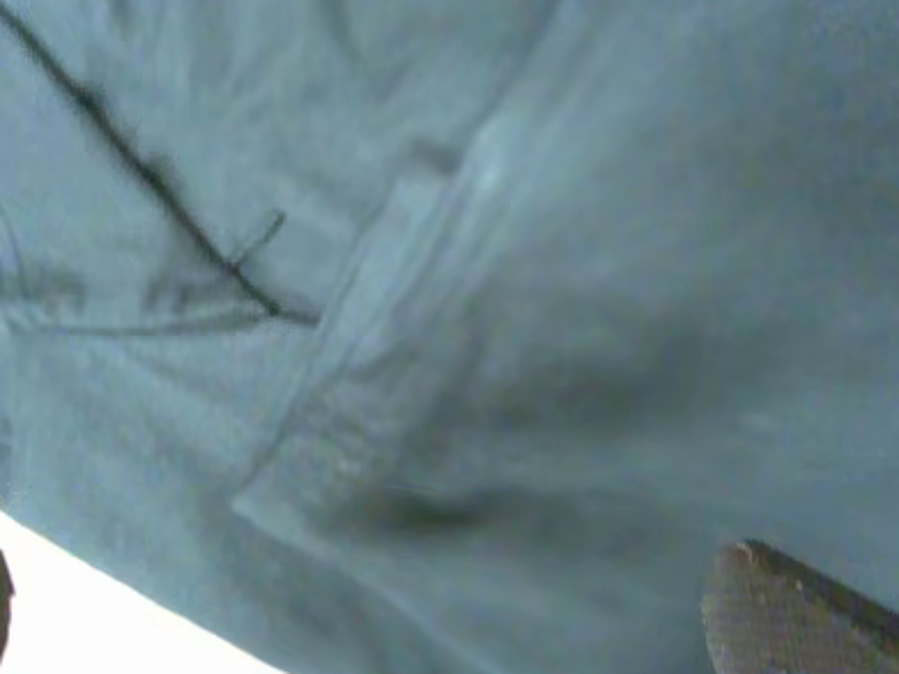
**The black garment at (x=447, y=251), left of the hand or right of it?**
right

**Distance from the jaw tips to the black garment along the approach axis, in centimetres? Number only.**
12.0

